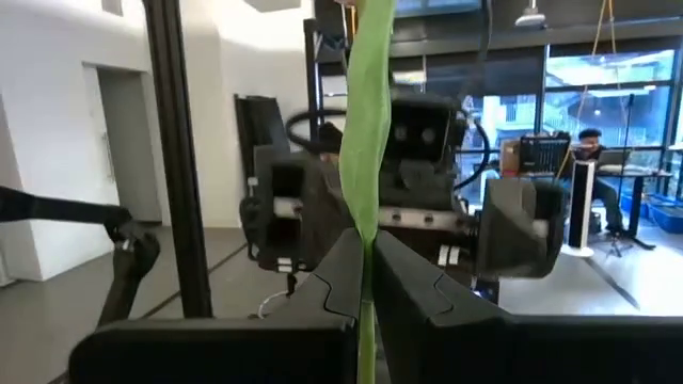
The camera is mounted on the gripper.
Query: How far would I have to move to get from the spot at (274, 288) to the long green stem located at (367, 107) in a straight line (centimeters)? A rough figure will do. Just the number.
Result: 315
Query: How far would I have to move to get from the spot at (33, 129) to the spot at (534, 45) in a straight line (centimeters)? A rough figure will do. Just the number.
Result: 557
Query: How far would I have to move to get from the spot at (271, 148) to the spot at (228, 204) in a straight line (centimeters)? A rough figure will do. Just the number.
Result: 97
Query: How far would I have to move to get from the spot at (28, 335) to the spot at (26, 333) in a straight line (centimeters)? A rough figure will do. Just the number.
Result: 4
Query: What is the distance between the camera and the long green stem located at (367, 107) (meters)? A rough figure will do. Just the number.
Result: 0.10
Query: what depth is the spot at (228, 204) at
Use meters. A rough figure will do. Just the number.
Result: 4.64
